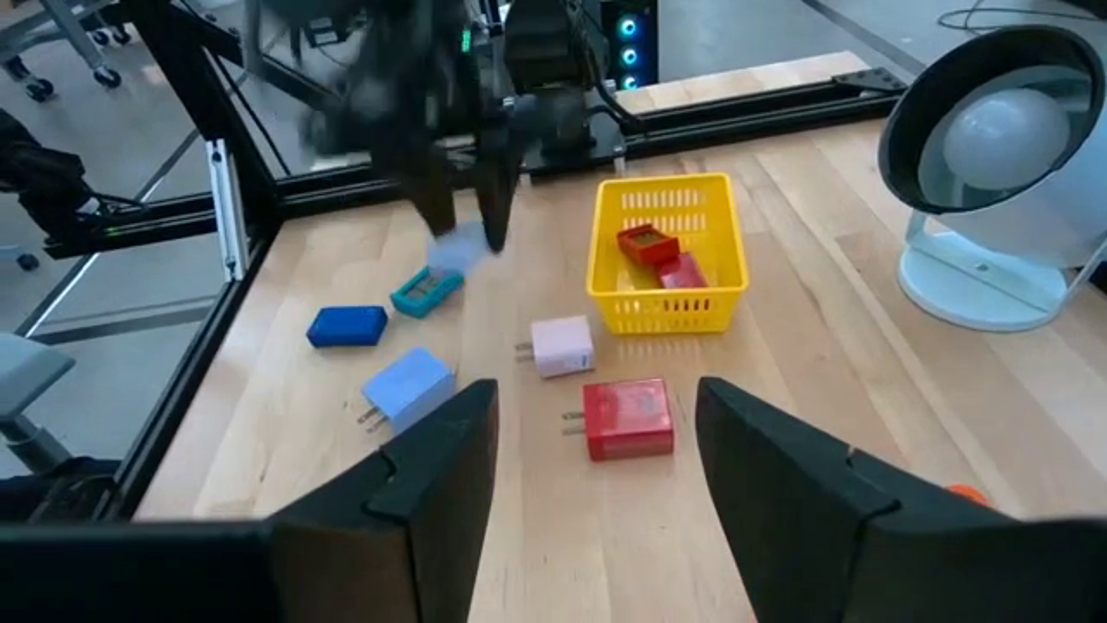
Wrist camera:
Which side of the dark blue block seen at (348,326) is the inner side, facing the whitish plug seen at (561,346), in the image, left or right?
right
After mirroring the image horizontally, which of the two has the smaller x coordinate, the red block seen at (625,417) or the dark blue block seen at (348,326)?
the red block
If the light blue plug seen at (409,385) were shoved straight toward the red block seen at (625,417), which way would it slide in the camera's view, right or left?
right
